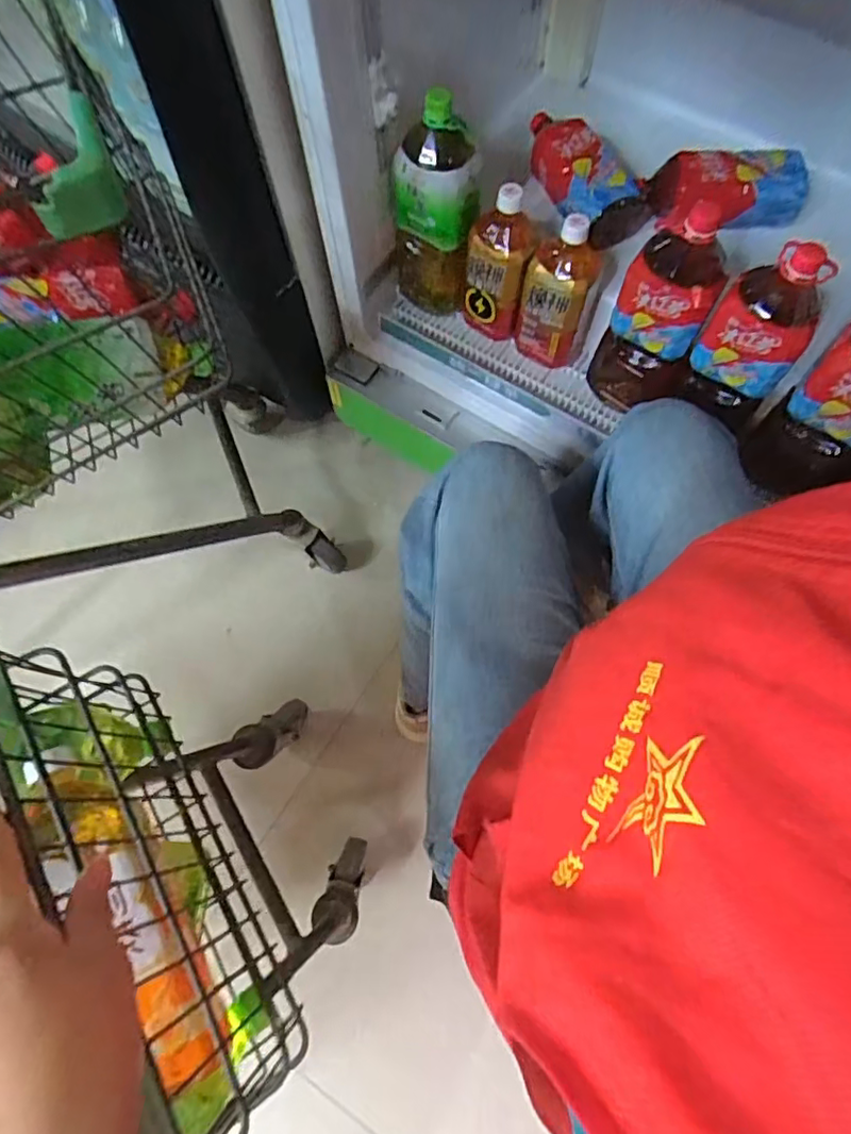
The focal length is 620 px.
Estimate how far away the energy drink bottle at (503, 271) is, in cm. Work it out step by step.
Opposite edges: (517, 183), (478, 332)
Real span ~ 21.6 cm
Span in the image = sqrt((517 - 478)**2 + (332 - 183)**2) = 154 px
Depth = focal length * real span / span in the image = 620 * 21.6 / 154 = 87.0 cm
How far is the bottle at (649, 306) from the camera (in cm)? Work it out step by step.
Opposite edges: (716, 203), (611, 407)
Real span ~ 28.7 cm
Span in the image = sqrt((716 - 611)**2 + (407 - 203)**2) = 229 px
Depth = focal length * real span / span in the image = 620 * 28.7 / 229 = 77.7 cm
